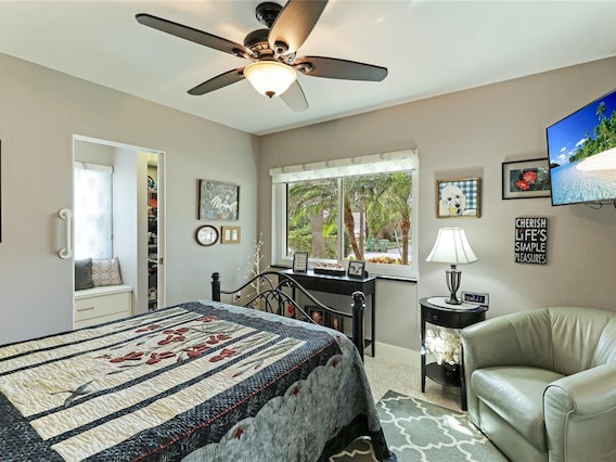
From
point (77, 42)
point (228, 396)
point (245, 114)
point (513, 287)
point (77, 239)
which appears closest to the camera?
point (228, 396)

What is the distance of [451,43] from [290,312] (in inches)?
117

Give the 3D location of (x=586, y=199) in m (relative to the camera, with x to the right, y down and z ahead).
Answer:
(1.71, -0.20, 1.92)

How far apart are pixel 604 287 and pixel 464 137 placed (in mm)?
1519

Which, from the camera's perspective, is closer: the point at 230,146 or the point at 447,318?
the point at 447,318

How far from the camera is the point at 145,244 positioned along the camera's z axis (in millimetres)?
4020

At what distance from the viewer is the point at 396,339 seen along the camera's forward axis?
10.3 ft

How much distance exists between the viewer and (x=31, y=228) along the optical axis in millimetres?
2399

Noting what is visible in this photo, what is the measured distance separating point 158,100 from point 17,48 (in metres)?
1.01

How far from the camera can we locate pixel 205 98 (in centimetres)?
298

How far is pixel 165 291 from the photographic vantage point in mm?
3226

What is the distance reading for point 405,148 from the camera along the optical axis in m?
3.08

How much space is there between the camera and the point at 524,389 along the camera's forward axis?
1677mm

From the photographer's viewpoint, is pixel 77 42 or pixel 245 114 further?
pixel 245 114

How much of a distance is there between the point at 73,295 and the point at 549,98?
13.2ft

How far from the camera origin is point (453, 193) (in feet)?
9.20

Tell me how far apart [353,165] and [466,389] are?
7.32 feet

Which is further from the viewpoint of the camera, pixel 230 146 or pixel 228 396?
pixel 230 146

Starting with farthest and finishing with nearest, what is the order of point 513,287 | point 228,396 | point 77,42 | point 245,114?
point 245,114 > point 513,287 > point 77,42 > point 228,396

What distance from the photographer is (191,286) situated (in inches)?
136

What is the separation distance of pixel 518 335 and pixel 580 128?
4.39 ft

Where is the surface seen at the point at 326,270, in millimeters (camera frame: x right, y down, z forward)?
(206, 422, 3423)

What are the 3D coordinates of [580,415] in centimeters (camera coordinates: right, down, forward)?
(115, 78, 132)
